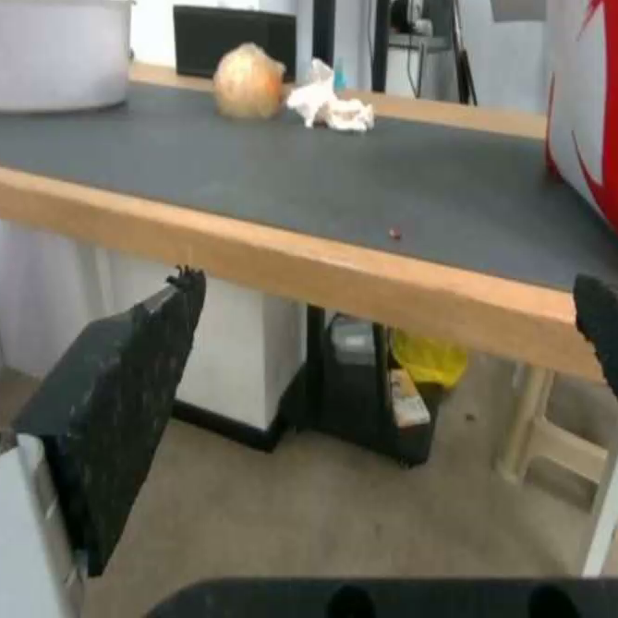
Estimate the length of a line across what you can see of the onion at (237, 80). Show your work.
True span ≈ 8.2 cm
Edge pixels: (213, 80), (281, 80)
Span in pixels = 281 − 213 = 68 px
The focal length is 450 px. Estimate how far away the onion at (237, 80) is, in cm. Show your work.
Depth = focal length × true span / span in pixels = 450 × 8.2 / 68 = 54.3 cm
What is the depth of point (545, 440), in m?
1.176
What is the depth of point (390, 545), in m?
1.028
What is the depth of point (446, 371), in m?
1.461
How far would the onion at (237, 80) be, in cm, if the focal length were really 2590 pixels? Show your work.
Depth = focal length × true span / span in pixels = 2590 × 8.2 / 68 = 312.3 cm
